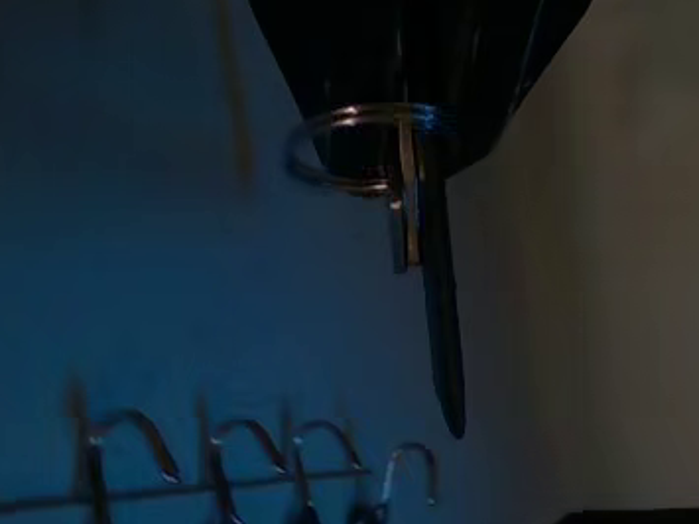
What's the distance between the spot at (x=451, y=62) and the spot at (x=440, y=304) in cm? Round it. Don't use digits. Three centimetres
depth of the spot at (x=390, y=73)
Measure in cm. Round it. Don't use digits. Eight centimetres
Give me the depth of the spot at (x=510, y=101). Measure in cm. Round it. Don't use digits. Nine centimetres
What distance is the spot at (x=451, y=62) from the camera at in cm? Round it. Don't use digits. Eight centimetres
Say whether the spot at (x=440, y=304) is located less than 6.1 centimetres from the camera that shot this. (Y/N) N
